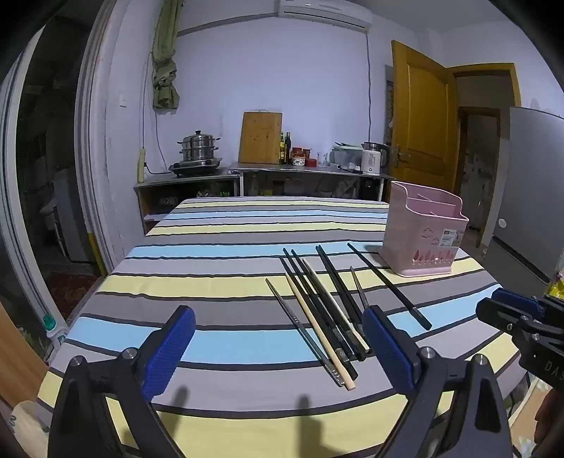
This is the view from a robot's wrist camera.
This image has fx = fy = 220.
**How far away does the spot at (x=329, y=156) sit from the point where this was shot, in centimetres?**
around 171.2 cm

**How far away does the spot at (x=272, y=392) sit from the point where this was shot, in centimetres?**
around 15.9 cm

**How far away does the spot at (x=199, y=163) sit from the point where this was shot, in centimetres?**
around 128.3 cm

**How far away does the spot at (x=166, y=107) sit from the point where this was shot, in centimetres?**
around 137.4 cm

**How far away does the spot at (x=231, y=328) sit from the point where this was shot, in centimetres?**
around 22.5 cm

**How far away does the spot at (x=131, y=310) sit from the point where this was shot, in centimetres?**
around 22.8 cm

